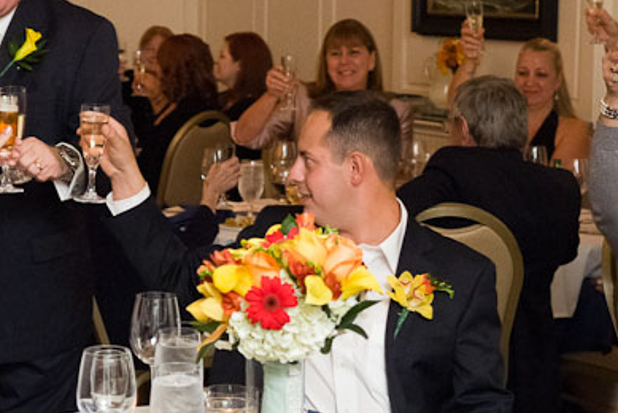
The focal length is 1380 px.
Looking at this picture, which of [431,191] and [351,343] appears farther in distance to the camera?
[431,191]

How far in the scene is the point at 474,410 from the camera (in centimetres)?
292

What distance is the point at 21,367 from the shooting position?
340 centimetres

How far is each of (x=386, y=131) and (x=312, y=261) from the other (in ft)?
3.11

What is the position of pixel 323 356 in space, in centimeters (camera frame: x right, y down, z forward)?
(3, 33, 303)

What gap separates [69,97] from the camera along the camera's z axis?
11.0ft

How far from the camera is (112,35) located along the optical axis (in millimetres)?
3406

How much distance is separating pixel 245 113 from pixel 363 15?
265cm

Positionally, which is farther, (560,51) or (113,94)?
(560,51)

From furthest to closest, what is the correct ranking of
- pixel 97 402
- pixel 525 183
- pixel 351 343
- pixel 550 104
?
pixel 550 104
pixel 525 183
pixel 351 343
pixel 97 402

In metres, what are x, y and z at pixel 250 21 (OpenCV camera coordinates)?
(-0.45, -1.41, 10.44)

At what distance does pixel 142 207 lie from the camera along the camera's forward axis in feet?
10.3

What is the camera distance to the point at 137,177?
3.13 meters

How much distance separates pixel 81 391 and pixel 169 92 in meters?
4.36

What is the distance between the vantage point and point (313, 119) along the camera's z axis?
3226mm

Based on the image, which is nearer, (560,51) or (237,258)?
(237,258)

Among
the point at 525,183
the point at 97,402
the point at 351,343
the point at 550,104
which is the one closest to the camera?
the point at 97,402

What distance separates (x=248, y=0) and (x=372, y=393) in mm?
7722

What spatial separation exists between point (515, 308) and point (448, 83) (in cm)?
373

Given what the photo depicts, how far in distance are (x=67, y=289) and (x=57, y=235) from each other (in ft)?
0.46

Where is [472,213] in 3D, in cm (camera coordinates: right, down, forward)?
(49, 2, 411)

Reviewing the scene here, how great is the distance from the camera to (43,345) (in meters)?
3.38

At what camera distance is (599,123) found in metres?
3.83
